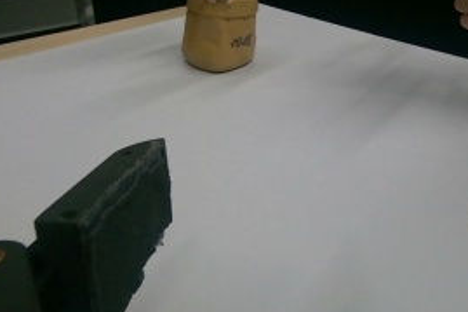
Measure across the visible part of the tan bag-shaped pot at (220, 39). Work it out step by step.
Real size ≈ 7.2 cm
Opposite edges: (217, 72), (221, 2)
Size in pixels = sqrt((221 - 217)^2 + (72 - 2)^2) = 70 px
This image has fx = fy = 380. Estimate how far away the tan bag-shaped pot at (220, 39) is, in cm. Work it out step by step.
Depth = focal length * real size / size in pixels = 380 * 7.2 / 70 = 39.1 cm
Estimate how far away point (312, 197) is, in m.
0.26
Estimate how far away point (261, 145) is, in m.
0.31
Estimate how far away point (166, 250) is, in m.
0.21
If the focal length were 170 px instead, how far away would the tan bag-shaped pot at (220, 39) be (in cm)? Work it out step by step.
Depth = focal length * real size / size in pixels = 170 * 7.2 / 70 = 17.5 cm
